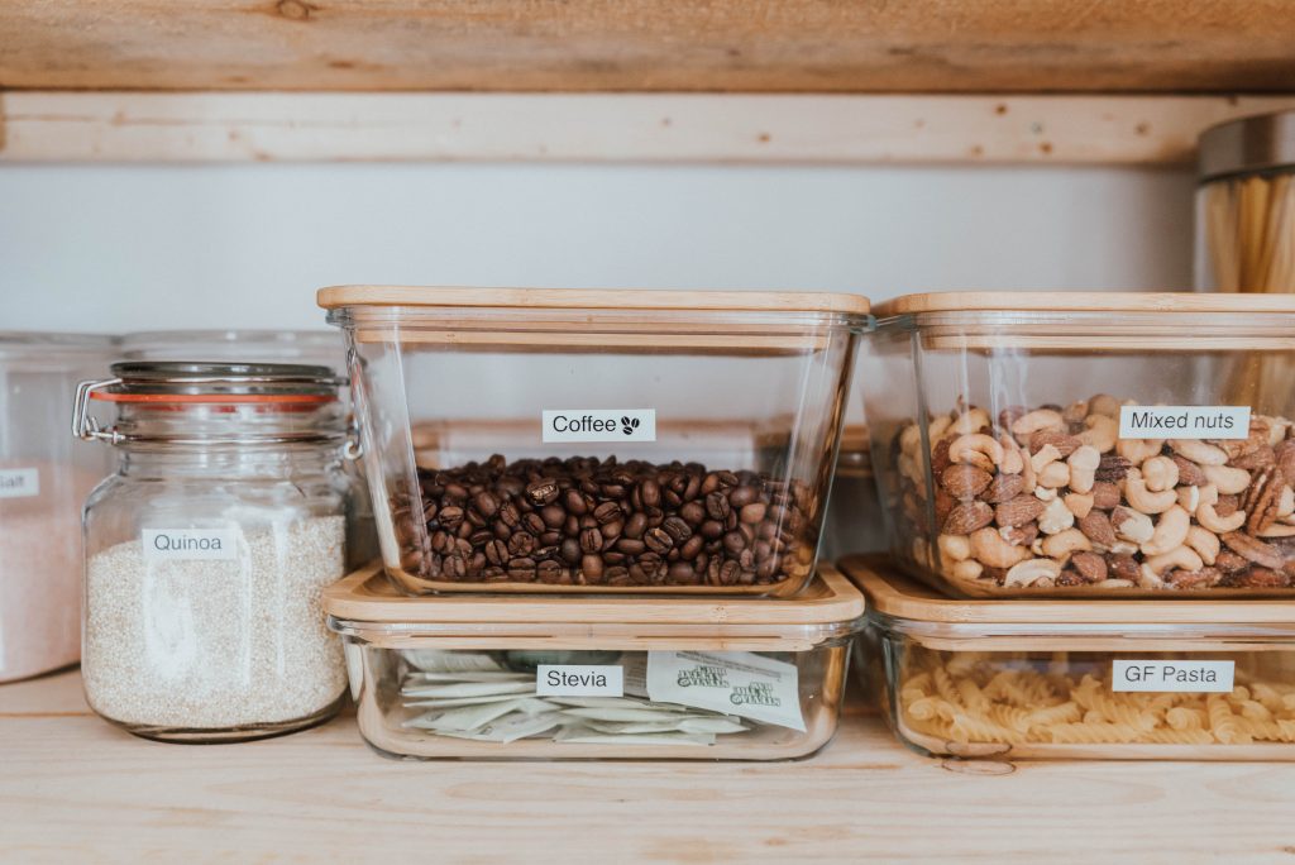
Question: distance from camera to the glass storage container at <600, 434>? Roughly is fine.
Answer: The camera is 52 centimeters from the glass storage container at <600, 434>.

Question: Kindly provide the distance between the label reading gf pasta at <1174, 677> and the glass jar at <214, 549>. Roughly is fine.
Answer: Around 39 centimeters, point to point.

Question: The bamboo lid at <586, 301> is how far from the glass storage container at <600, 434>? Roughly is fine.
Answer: Approximately 6 centimeters.

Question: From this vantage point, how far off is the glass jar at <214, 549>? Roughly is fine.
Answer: Somewhere near 51 centimeters.

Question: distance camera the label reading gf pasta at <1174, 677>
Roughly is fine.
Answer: 51 centimeters from the camera.

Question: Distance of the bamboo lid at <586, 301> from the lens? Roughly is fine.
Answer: Depth: 50 centimeters.

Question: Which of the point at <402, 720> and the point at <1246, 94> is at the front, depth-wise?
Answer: Should be the point at <402, 720>.

